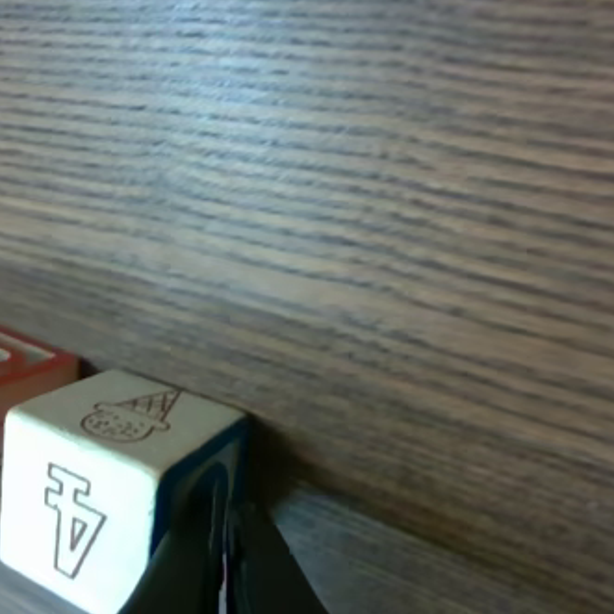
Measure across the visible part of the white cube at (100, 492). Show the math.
Physical size ~ 3.8 cm
Opposite edges: (46, 585), (163, 385)
Size in the image = sqrt((163 - 46)**2 + (585 - 385)**2) = 232 px
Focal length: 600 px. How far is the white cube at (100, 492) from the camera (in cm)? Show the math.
Distance from the camera = focal length * physical size / size in the image = 600 * 3.8 / 232 = 9.8 cm
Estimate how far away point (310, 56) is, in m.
0.096
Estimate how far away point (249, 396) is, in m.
0.109
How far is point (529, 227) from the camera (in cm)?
8.5
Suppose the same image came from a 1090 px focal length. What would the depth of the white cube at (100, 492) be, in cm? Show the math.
Distance from the camera = focal length * physical size / size in the image = 1090 * 3.8 / 232 = 17.9 cm
